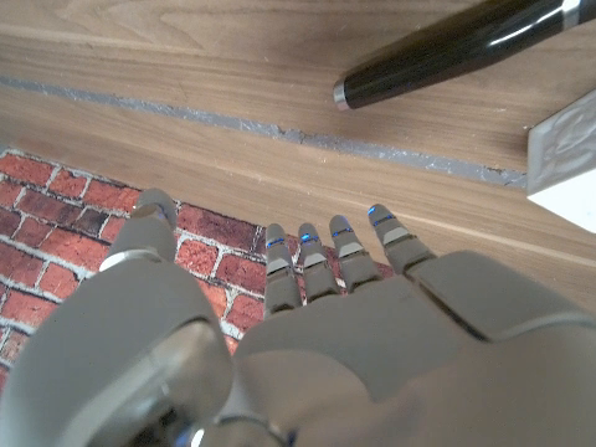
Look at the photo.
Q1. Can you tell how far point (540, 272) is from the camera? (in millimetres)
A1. 355 millimetres.

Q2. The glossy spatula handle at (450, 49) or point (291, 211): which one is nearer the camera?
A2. The glossy spatula handle at (450, 49).

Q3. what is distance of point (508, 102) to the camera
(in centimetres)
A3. 19.6 centimetres.

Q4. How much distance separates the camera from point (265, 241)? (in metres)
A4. 0.547 metres.

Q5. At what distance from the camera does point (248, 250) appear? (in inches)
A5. 21.4 inches.

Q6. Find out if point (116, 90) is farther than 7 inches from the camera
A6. Yes.

